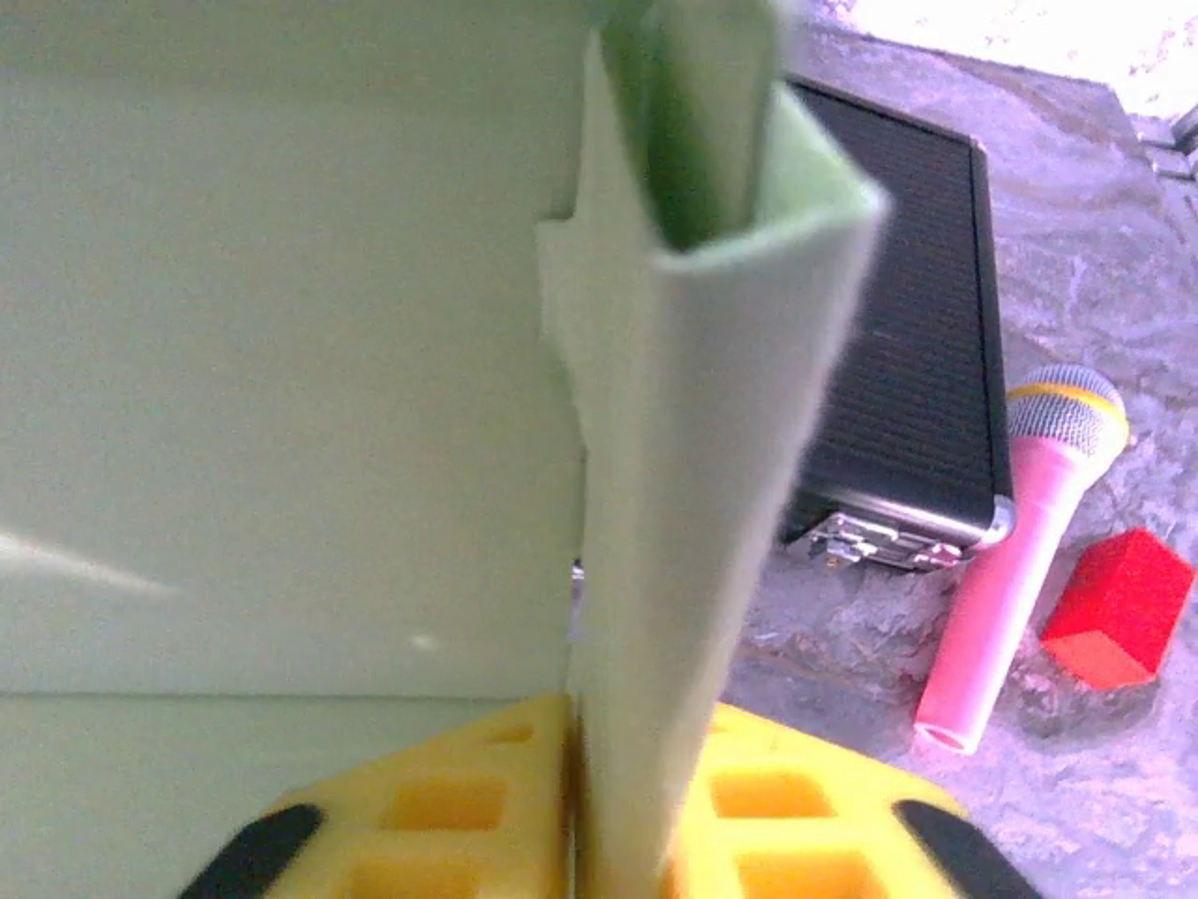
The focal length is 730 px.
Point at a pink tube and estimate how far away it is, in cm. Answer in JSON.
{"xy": [1051, 472], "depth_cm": 29.7}
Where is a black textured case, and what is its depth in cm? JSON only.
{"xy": [908, 450], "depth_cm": 25.2}
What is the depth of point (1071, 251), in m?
0.422
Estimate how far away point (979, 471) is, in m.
0.255
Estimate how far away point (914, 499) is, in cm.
24.7
